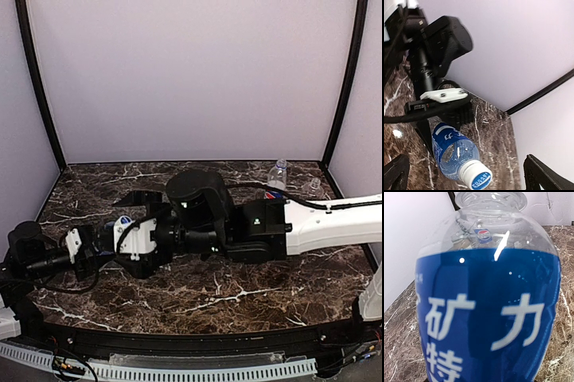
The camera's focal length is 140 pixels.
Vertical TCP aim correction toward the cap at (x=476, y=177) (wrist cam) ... down
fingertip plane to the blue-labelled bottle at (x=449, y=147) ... 2.1 inches
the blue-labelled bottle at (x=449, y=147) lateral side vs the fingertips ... left
